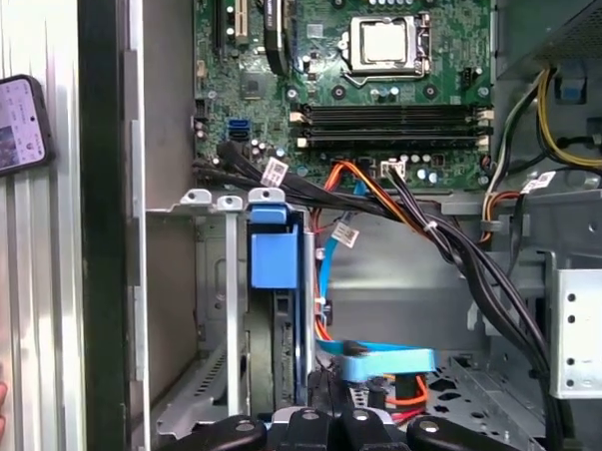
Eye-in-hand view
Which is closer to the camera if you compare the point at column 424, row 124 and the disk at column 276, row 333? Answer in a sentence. Out of the point at column 424, row 124 and the disk at column 276, row 333, closest to the camera is the disk at column 276, row 333.
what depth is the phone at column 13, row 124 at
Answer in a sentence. Relative to the camera, the phone at column 13, row 124 sits at a depth of 339 millimeters.
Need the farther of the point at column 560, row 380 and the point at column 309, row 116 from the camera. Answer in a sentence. In terms of distance to the camera, between the point at column 560, row 380 and the point at column 309, row 116 the larger belongs to the point at column 309, row 116.
